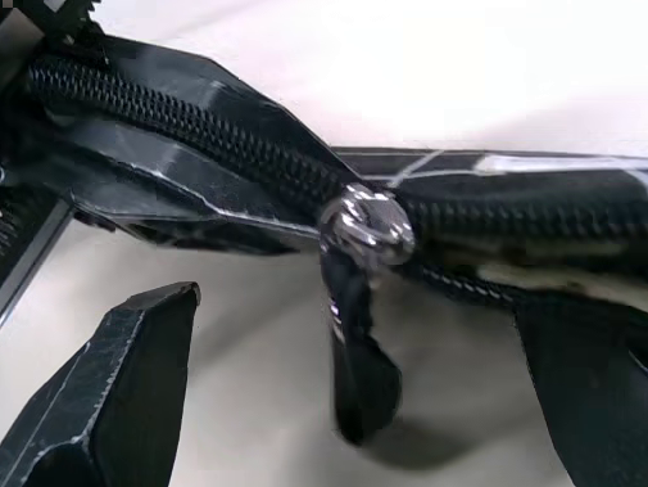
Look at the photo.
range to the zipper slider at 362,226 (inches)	2.7
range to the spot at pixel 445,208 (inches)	2.6
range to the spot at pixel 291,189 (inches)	2.9
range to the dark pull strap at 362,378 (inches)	3.5
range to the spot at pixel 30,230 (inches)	4.3
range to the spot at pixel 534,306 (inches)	2.8
